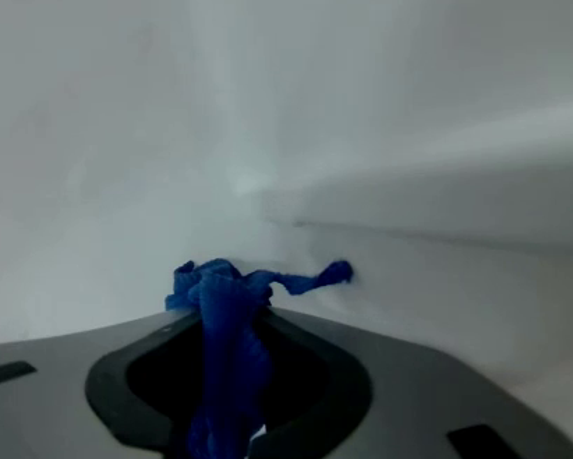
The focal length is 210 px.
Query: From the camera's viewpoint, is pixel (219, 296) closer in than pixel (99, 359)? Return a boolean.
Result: false
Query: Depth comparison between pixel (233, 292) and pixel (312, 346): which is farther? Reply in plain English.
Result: Of pixel (233, 292) and pixel (312, 346), the one with the larger depth is pixel (233, 292).
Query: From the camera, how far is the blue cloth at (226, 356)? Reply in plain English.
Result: The blue cloth at (226, 356) is at a depth of 8.6 cm.
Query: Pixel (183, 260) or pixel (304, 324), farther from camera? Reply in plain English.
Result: Of pixel (183, 260) and pixel (304, 324), the one with the larger depth is pixel (183, 260).
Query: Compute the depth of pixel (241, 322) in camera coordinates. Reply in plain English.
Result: By my estimate, pixel (241, 322) is 9.1 cm from the camera.
